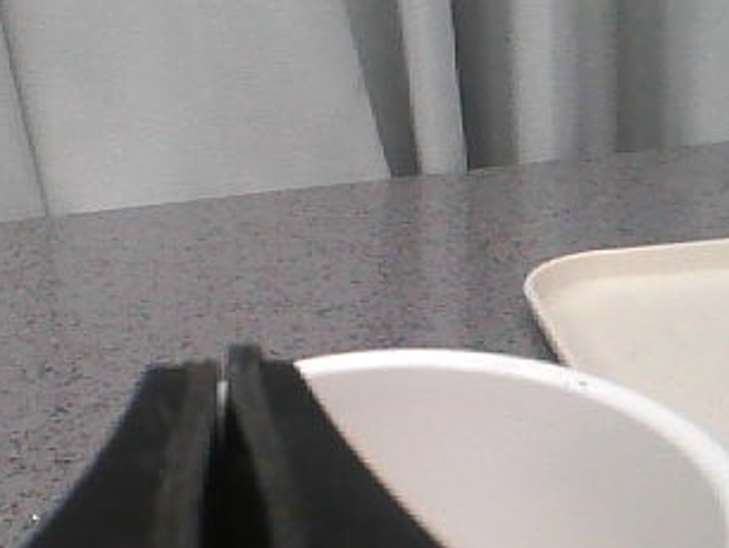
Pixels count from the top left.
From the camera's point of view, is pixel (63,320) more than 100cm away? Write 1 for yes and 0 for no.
0
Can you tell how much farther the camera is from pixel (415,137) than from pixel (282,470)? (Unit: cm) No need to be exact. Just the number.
56
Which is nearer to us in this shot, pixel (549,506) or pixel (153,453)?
pixel (153,453)
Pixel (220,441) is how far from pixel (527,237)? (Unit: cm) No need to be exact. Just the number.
43
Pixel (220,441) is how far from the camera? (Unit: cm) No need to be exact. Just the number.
11
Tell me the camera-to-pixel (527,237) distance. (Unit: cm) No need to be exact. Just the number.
53
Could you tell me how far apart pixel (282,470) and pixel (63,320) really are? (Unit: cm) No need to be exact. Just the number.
40
